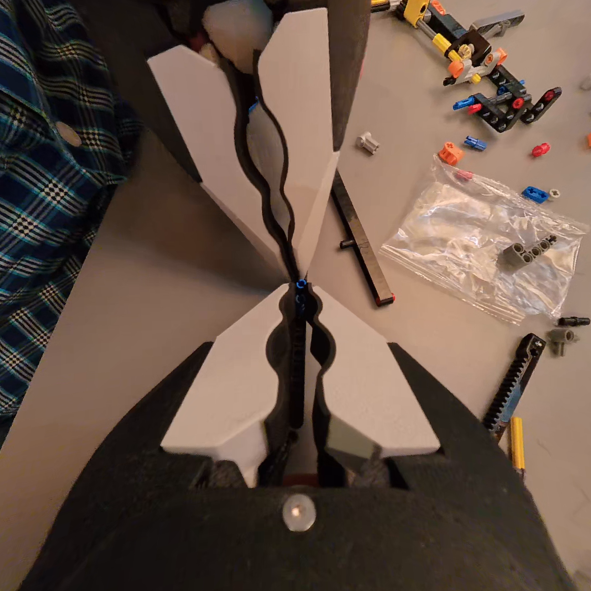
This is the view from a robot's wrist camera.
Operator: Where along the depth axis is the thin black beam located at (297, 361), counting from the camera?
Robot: 15.0 cm
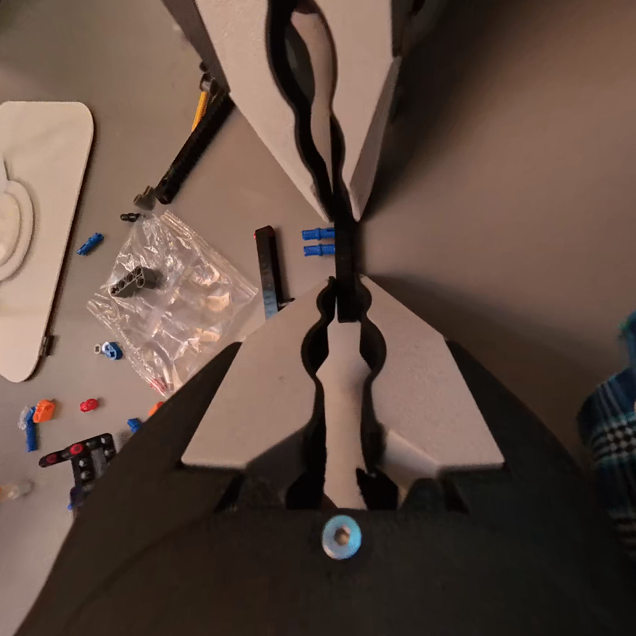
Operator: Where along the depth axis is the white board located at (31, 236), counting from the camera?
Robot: 27.8 cm
